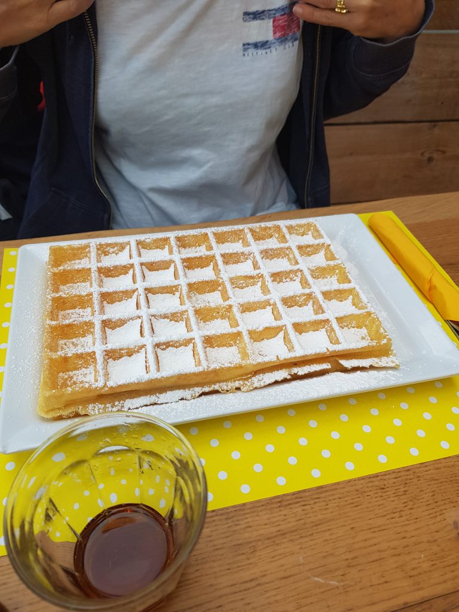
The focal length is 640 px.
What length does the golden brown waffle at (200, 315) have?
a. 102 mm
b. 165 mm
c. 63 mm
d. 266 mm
b

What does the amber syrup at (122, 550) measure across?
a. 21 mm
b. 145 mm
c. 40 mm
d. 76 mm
c

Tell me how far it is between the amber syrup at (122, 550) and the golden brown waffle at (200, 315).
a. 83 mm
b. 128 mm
b

